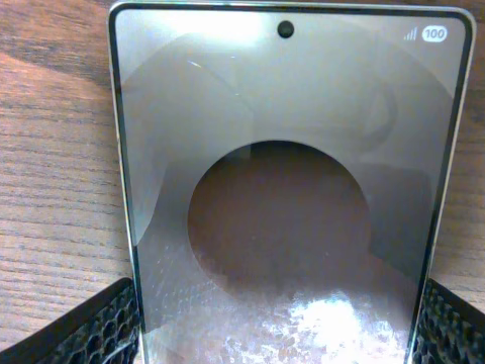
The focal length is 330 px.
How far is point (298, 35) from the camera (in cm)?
6.9
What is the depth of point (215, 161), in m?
0.077
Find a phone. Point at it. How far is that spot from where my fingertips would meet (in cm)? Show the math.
Where the fingertips would meet: at (273, 299), depth ≈ 9.5 cm
Phone: at (288, 101), depth ≈ 7.2 cm
Forward = object depth - fingertip depth = 7.2 - 9.5 = -2.3 cm
Right of the fingertips ≈ 0.4 cm
Down from the fingertips ≈ -5.2 cm
Straight-line distance = √(forward² + right² + down²) = √((-2.3)² + 0.4² + (-5.2)²) = 5.7 cm
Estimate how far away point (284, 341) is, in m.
0.091
